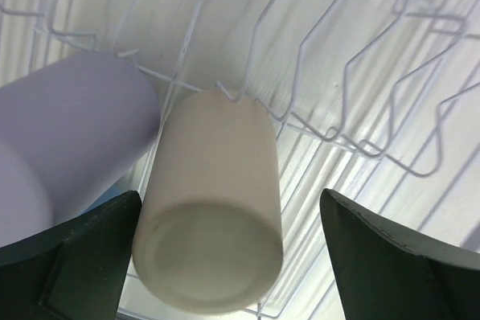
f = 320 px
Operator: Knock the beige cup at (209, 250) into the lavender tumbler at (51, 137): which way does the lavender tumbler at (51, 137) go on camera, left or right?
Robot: left
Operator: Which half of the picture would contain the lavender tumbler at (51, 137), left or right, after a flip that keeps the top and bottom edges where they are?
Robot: right
